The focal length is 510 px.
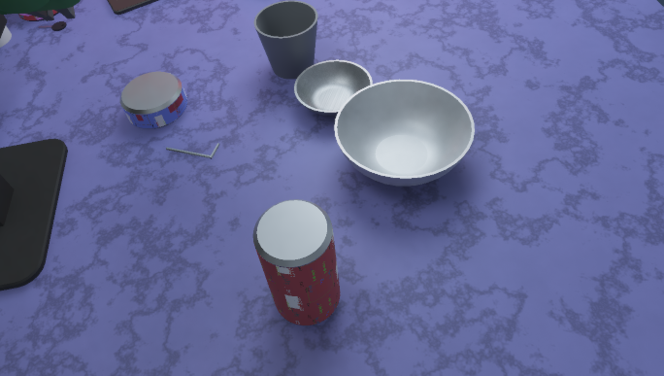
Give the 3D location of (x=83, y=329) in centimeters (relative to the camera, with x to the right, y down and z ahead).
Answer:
(-25.0, 14.3, 50.2)

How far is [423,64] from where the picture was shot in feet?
2.347

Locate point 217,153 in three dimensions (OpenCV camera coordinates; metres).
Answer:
(-0.145, -0.044, 0.638)

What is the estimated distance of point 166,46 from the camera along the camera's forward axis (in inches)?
31.00

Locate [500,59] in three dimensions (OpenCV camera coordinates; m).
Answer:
(0.233, -0.178, 0.710)

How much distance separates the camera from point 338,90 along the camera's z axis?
0.688 metres

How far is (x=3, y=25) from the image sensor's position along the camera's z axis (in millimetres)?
700

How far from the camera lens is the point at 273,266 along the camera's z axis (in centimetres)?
40.3

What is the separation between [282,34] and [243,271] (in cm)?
36.7

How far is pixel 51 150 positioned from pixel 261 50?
32.6 cm

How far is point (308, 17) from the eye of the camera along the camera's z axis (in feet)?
2.296

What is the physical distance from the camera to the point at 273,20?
0.708m

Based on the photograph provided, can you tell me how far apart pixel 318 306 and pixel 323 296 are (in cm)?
1.4

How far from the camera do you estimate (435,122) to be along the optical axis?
621 millimetres

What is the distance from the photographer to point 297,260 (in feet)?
1.301

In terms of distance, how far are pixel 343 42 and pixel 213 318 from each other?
454 millimetres
